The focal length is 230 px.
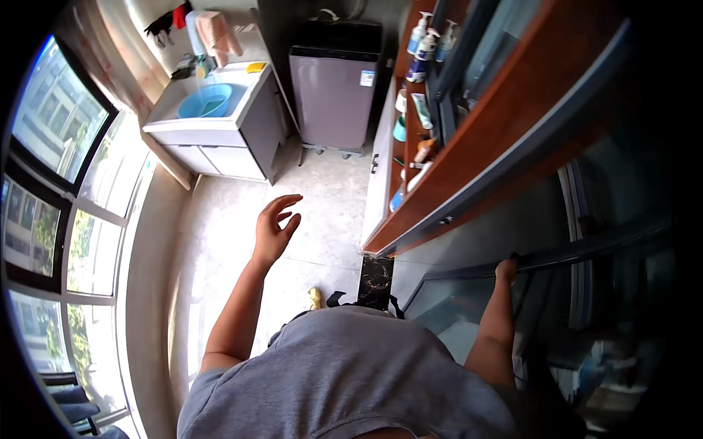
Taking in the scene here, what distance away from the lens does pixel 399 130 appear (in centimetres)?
84.9

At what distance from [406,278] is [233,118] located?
4.576ft

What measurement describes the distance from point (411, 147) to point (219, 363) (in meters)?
0.74

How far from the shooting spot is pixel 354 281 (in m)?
1.46

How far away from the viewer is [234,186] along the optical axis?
5.234ft

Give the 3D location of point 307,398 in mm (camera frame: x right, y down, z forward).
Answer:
(-39, 176, 165)

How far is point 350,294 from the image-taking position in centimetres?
139.7

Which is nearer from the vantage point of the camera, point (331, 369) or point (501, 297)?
point (331, 369)

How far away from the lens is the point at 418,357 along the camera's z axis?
24.1 cm

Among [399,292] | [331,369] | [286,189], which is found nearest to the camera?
[331,369]

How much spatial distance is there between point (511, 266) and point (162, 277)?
1.97 m

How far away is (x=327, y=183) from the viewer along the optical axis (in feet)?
5.50

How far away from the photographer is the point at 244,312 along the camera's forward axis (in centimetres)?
34.2

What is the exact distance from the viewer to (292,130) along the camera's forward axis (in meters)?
1.76

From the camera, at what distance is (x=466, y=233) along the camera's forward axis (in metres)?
1.49

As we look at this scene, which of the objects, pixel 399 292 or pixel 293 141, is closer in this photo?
pixel 399 292

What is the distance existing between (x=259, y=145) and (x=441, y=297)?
159.3cm

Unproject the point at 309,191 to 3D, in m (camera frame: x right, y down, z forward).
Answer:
(-0.283, -0.198, 1.668)

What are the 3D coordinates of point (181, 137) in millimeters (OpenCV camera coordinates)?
(-1021, -494, 1044)

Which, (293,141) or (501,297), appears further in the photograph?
(293,141)

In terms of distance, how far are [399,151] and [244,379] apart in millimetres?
891

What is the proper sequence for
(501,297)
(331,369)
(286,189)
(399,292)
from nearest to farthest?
(331,369) < (501,297) < (399,292) < (286,189)

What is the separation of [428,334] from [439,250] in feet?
4.31
